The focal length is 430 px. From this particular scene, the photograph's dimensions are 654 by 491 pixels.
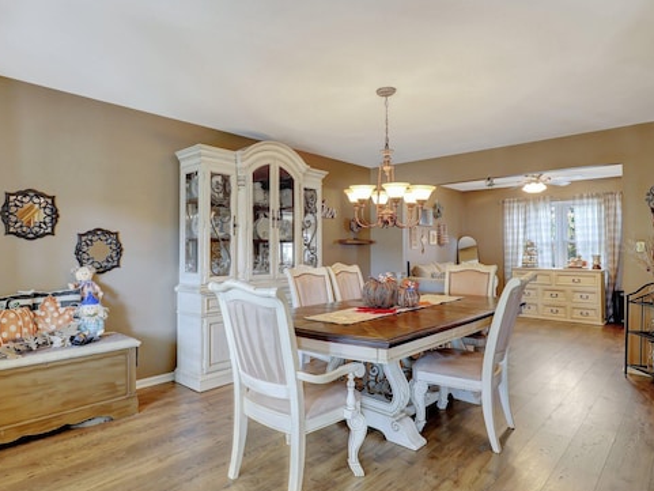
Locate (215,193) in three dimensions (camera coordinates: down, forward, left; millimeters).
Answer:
(-442, 3595, 966)

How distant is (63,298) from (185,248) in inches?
42.0

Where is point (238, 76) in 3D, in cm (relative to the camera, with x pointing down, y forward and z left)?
(-111, 280, 59)

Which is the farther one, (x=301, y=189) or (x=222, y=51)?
(x=301, y=189)

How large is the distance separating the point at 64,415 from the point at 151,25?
236 centimetres

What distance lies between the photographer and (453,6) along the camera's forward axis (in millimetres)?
2100

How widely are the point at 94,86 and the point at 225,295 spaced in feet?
6.54

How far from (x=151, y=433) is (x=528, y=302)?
6.61m

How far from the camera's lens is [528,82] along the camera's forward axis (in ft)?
10.0

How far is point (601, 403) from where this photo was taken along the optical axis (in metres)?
3.34

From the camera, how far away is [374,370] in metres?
2.85

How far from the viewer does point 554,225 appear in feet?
25.6

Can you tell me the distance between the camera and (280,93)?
3105 mm

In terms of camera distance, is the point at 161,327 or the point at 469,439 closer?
the point at 469,439

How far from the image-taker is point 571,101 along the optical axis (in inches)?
137

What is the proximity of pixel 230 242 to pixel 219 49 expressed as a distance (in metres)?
1.71

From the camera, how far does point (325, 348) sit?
2.15m

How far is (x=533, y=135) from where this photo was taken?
4.42 m

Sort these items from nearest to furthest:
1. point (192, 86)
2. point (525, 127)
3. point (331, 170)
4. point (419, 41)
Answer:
point (419, 41) < point (192, 86) < point (525, 127) < point (331, 170)

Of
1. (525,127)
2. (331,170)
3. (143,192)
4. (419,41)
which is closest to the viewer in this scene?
(419,41)

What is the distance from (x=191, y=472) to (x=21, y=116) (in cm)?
259

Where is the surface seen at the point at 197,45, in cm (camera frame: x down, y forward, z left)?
(-112, 236, 73)

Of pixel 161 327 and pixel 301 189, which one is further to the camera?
pixel 301 189
